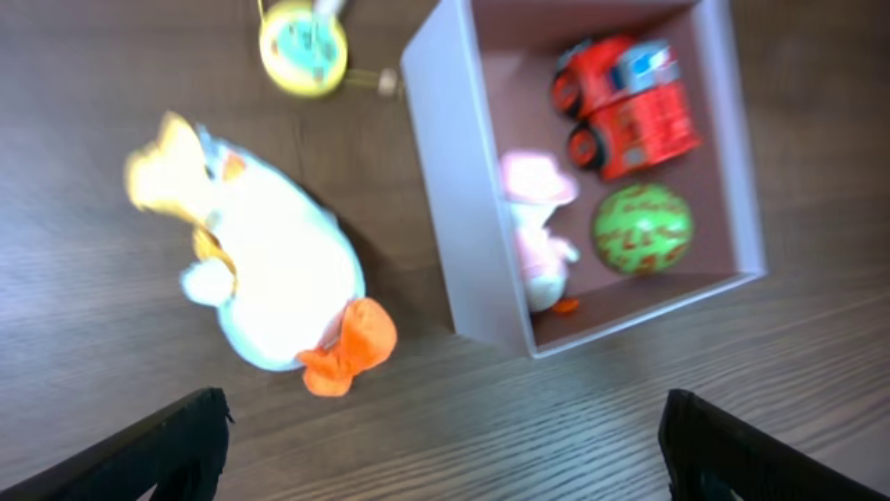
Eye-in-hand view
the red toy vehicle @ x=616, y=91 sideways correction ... Right: 114 mm
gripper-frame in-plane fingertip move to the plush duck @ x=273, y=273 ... Left: 76 mm / down: 24 mm
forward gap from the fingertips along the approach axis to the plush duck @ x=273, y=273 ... 103 mm
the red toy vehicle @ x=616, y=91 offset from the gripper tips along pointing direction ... 248 mm
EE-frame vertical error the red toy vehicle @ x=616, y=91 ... Up: 36 mm
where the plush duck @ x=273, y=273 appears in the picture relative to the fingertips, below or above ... Above
